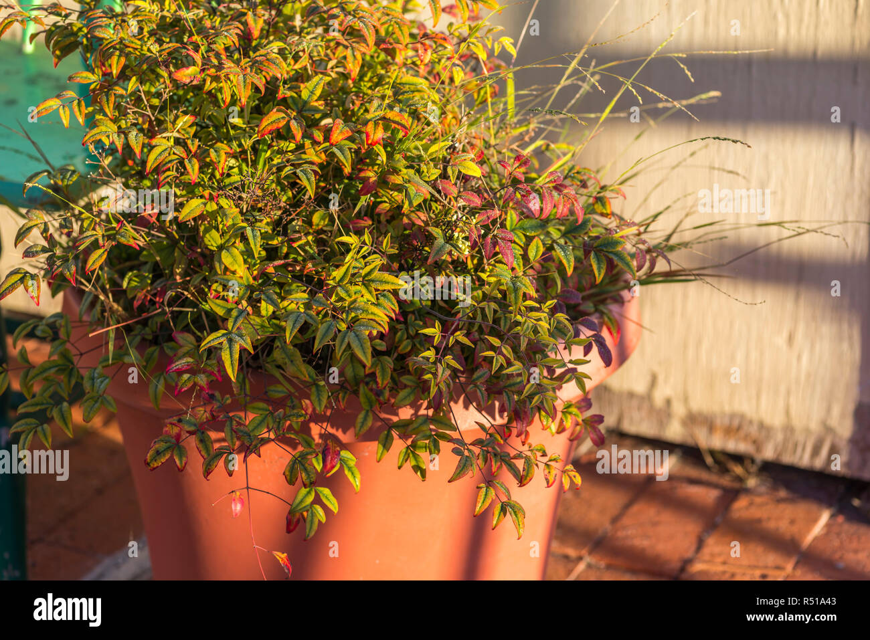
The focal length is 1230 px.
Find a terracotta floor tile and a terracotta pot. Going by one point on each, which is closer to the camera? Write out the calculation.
Terracotta floor tile: pixel (757, 536), depth ≈ 127.5 cm
Terracotta pot: pixel (359, 524), depth ≈ 93.3 cm
Comparison: 93.3 < 127.5
Answer: terracotta pot
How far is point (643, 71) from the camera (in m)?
1.262
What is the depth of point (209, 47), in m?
0.885
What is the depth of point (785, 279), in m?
1.272
